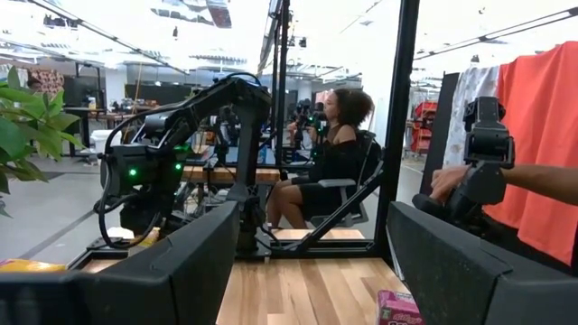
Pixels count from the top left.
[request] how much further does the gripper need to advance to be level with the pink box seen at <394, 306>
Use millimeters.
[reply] 214 mm
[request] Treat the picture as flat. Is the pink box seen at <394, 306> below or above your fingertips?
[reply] below
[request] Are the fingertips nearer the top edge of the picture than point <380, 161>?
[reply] no
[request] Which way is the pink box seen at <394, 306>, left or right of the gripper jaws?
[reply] right
